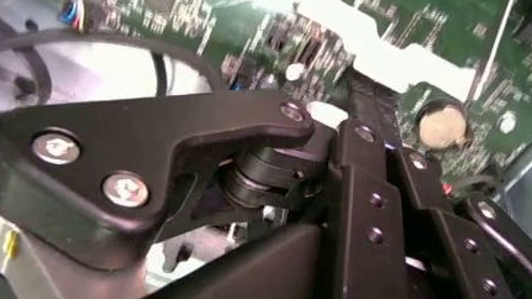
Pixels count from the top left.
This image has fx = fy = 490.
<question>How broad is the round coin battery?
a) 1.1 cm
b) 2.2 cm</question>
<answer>b</answer>
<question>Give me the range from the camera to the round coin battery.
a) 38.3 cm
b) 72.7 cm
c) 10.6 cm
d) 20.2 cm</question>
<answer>d</answer>
